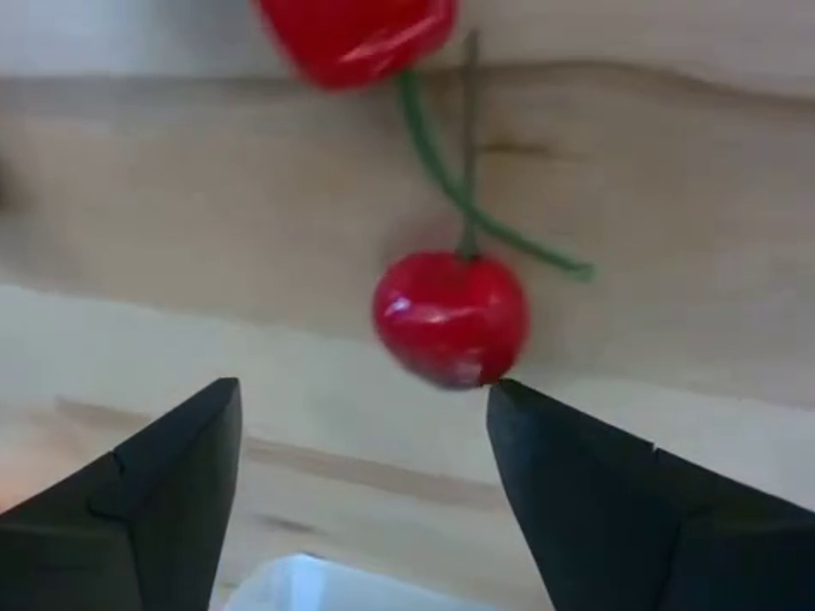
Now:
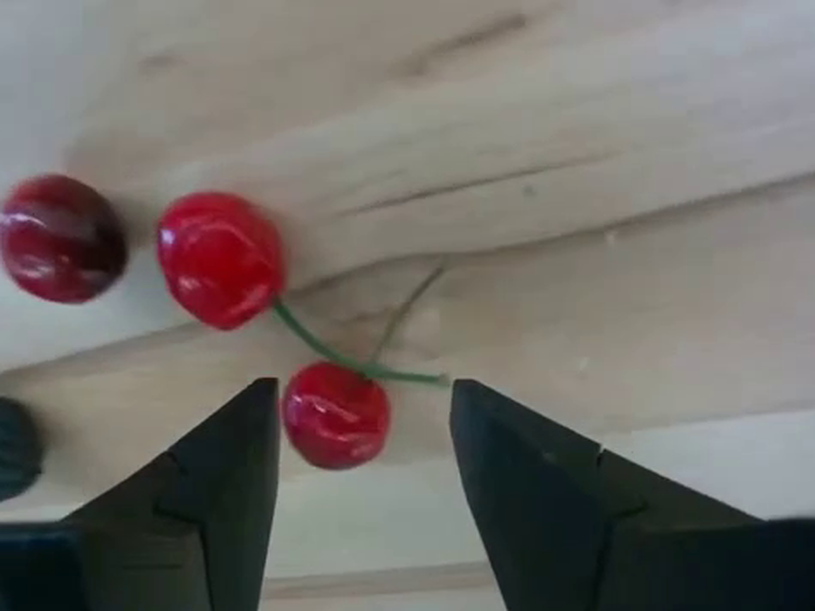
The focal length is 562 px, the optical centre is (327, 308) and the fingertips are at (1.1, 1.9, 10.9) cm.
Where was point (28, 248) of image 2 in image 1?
out of view
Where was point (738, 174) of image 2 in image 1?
out of view
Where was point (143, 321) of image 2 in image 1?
[173, 53]
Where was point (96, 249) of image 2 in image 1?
out of view
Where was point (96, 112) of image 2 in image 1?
out of view
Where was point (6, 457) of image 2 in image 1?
out of view
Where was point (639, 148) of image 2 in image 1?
out of view
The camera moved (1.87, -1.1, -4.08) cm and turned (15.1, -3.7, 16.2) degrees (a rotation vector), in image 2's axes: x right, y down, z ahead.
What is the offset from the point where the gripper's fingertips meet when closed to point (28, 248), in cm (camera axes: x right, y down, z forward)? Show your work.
Match in image 1: out of view, so can't triangulate
Depth by eye ≈ 10.2 cm
Right of the camera = (x − centre x) × depth ÷ focal length = (28 − 327) × 10.2 ÷ 562 = -5.4 cm
Down from the camera = (y − centre y) × depth ÷ focal length = (248 − 308) × 10.2 ÷ 562 = -1.1 cm
From the fingertips = (right, down, depth) − fingertips = (-5.4, -1.1, 10.2) − (1.1, 1.9, 10.9) = (-6.5, -3.0, -0.7) cm
Between the fingers? no
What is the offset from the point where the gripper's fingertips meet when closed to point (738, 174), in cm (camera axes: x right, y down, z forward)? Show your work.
Match in image 1: out of view, so can't triangulate
Depth by eye ≈ 10.0 cm
Right of the camera = (x − centre x) × depth ÷ focal length = (738 − 327) × 10.0 ÷ 562 = 7.3 cm
Down from the camera = (y − centre y) × depth ÷ focal length = (174 − 308) × 10.0 ÷ 562 = -2.4 cm
From the fingertips = (right, down, depth) − fingertips = (7.3, -2.4, 10.0) − (1.1, 1.9, 10.9) = (6.2, -4.3, -0.9) cm
Between the fingers? no
